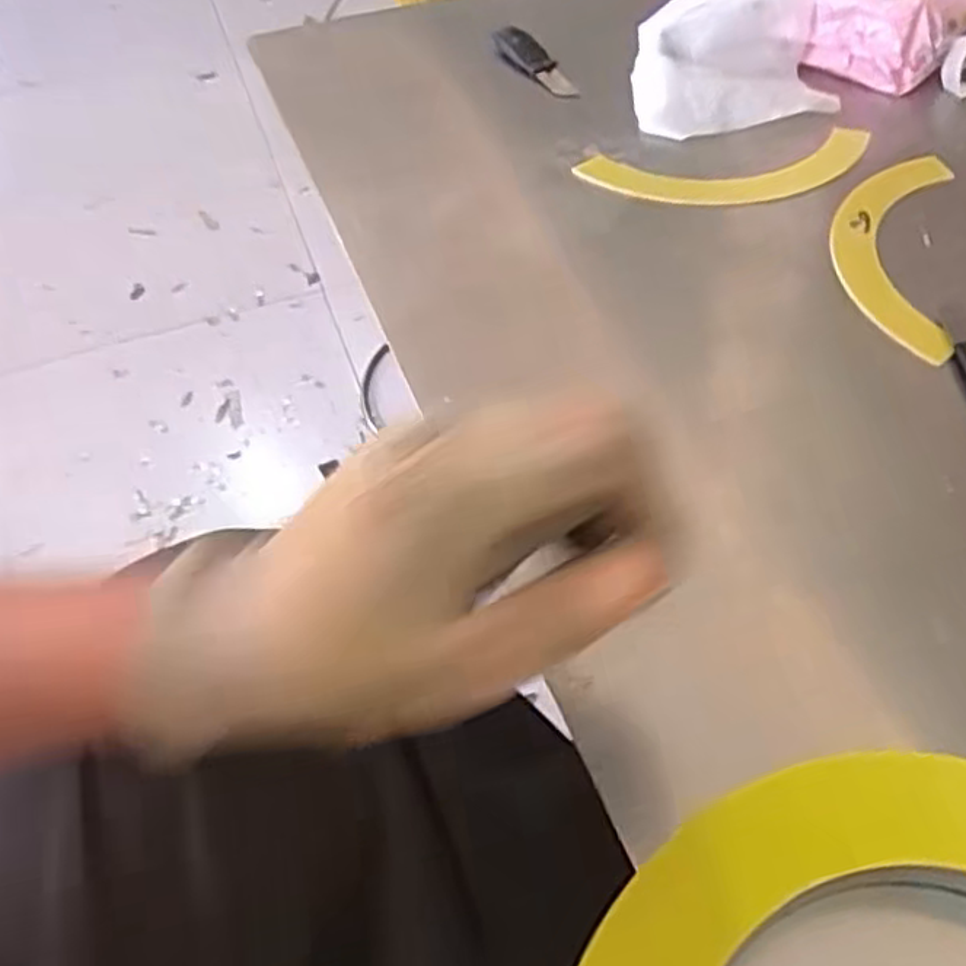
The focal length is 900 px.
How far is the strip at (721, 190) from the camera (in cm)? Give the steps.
Edges: (574, 177), (869, 143)
Real span parallel to the image plane ~ 19.3 cm
Span in the image = sqrt((869 - 574)**2 + (177 - 143)**2) = 297 px
Distance = focal length * real span / span in the image = 900 * 19.3 / 297 = 58.5 cm
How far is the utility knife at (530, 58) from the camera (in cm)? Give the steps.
Edges: (496, 31), (576, 96)
Real span parallel to the image plane ~ 7.8 cm
Span in the image = sqrt((576 - 496)**2 + (96 - 31)**2) = 103 px
Distance = focal length * real span / span in the image = 900 * 7.8 / 103 = 68.2 cm
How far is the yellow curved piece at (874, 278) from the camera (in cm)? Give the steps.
Edges: (930, 155), (930, 367)
Real span parallel to the image plane ~ 12.3 cm
Span in the image = 367 - 155 = 212 px
Distance = focal length * real span / span in the image = 900 * 12.3 / 212 = 52.2 cm
